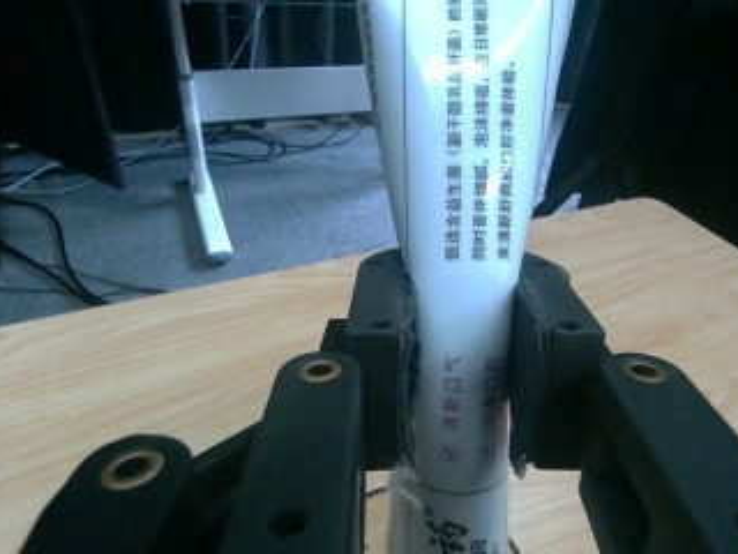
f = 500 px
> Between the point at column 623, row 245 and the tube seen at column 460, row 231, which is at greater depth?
the point at column 623, row 245
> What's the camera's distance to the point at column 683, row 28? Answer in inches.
51.0 inches
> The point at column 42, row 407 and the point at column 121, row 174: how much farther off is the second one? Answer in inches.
45.9 inches
